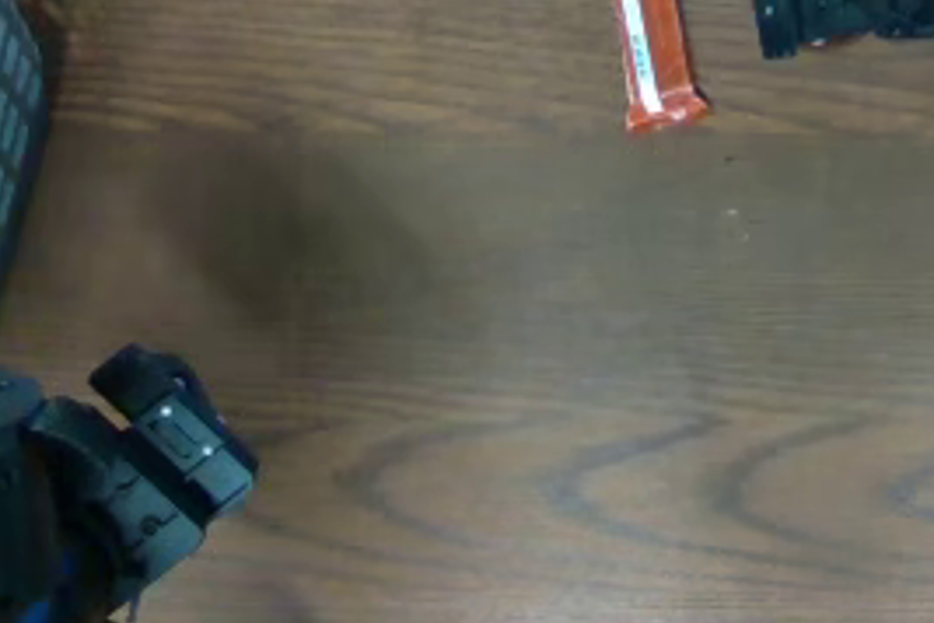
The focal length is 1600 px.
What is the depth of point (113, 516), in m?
0.557
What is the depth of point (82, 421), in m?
0.544
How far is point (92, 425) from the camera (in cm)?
54.5
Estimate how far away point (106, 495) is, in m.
0.554
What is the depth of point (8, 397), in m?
0.457
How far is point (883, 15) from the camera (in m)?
0.845
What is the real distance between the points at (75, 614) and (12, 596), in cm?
5.9
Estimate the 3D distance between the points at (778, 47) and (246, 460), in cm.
40.6
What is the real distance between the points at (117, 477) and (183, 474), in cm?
3.0
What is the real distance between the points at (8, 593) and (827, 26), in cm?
52.7
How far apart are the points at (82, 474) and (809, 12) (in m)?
0.456
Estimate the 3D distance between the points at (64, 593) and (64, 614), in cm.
0.9
